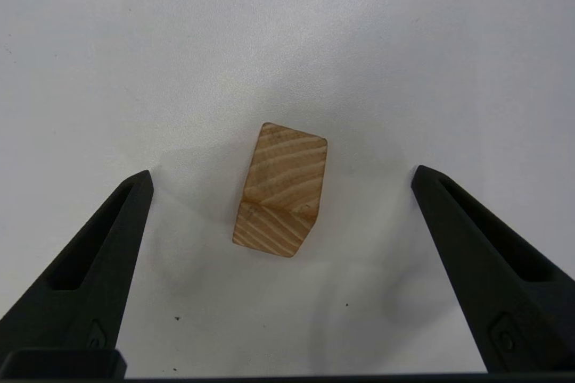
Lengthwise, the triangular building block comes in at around 4.6 centimeters.
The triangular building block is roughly 2.4 centimeters across.
